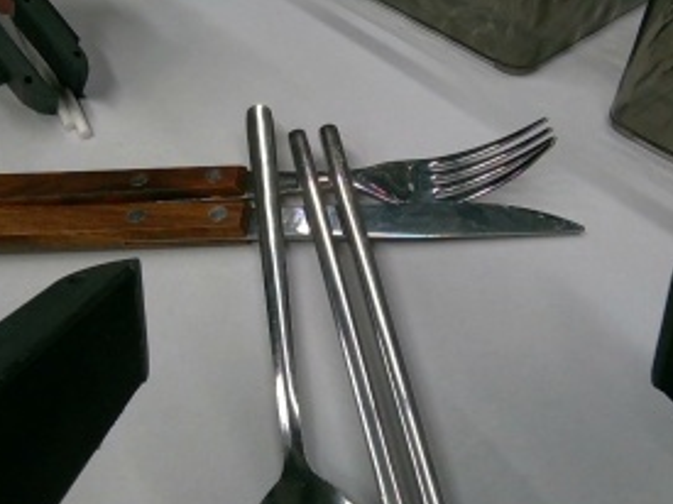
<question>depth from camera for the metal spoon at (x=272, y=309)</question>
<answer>15.5 centimeters</answer>
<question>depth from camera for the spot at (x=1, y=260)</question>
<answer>18.0 centimeters</answer>
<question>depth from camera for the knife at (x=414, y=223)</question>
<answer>17.1 centimeters</answer>
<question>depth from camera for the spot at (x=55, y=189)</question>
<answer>18.3 centimeters</answer>
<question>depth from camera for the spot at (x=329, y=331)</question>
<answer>15.3 centimeters</answer>
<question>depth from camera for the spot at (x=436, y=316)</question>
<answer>15.4 centimeters</answer>
